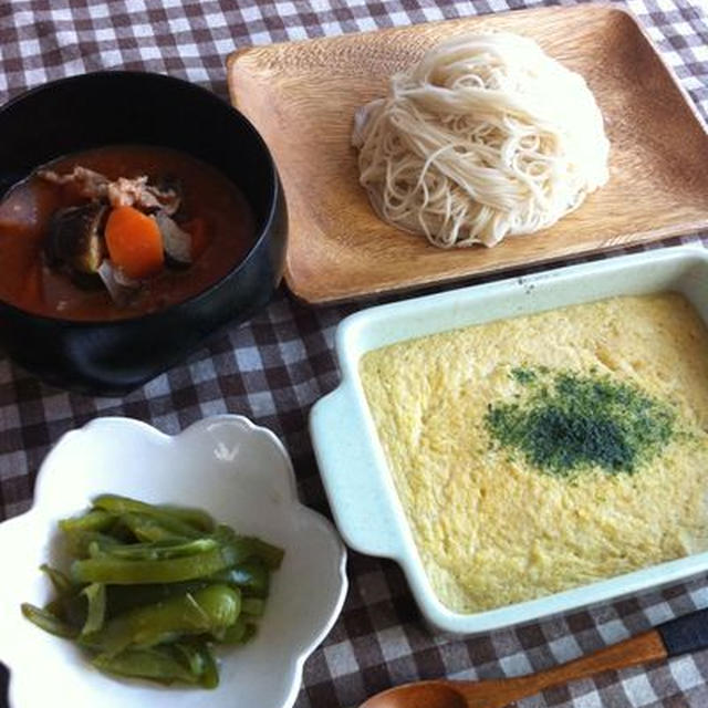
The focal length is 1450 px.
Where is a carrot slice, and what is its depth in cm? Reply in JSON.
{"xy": [134, 242], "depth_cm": 58.4}
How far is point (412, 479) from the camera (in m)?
0.60
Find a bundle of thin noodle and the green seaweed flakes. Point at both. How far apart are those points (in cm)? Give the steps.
Bundle of thin noodle: at (480, 143), depth ~ 69.4 cm
Green seaweed flakes: at (580, 423), depth ~ 61.3 cm
Difference across the image ~ 13.5 cm
Depth difference = 69.4 - 61.3 = 8.1 cm
Straight-line distance = sqrt(difference across the image**2 + depth difference**2) = sqrt(13.5**2 + 8.1**2) = 15.7 cm
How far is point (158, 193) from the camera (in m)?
0.61
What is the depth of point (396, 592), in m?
0.58
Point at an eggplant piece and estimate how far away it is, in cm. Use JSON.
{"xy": [76, 238], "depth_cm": 58.2}
